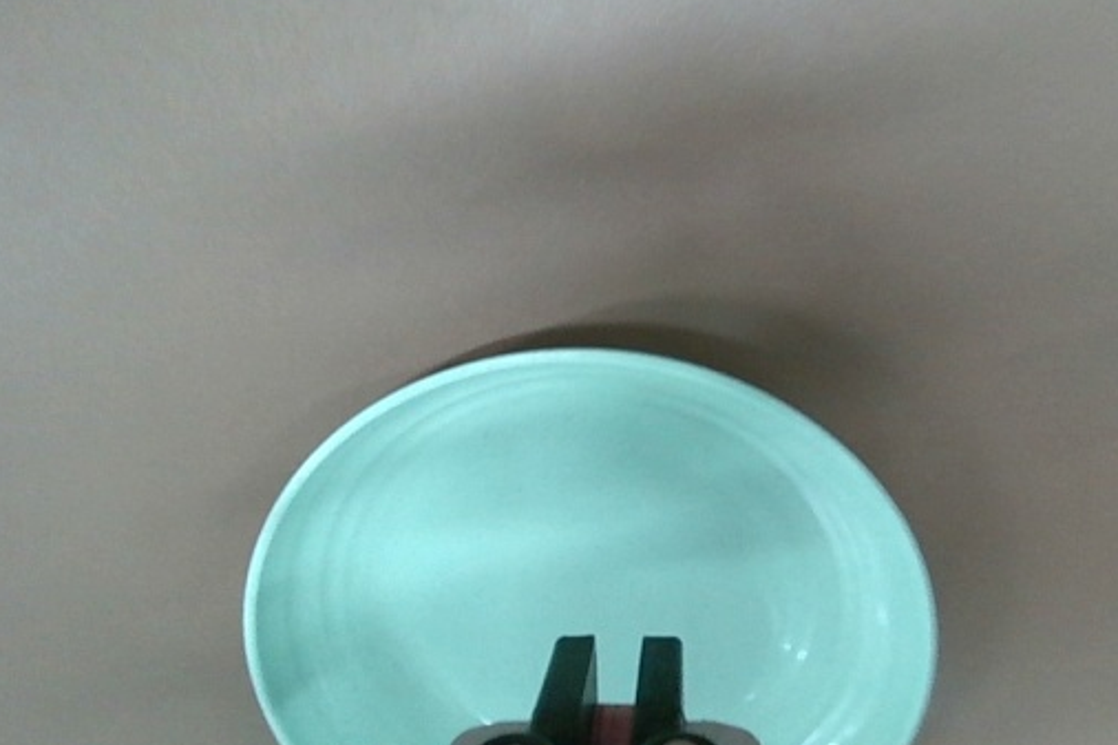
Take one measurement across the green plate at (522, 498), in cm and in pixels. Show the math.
Physical size ≈ 18.2 cm
Edge pixels: (251, 569), (920, 556)
Size in the image = √((920 − 251)² + (569 − 556)²) = 669 px
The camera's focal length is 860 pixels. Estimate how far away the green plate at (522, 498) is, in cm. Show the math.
Depth = focal length × physical size ÷ size in the image = 860 × 18.2 ÷ 669 = 23.4 cm
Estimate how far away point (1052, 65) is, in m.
0.21
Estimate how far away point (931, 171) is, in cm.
22.2
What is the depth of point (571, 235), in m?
0.23
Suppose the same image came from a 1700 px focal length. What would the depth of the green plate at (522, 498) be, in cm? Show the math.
Depth = focal length × physical size ÷ size in the image = 1700 × 18.2 ÷ 669 = 46.2 cm
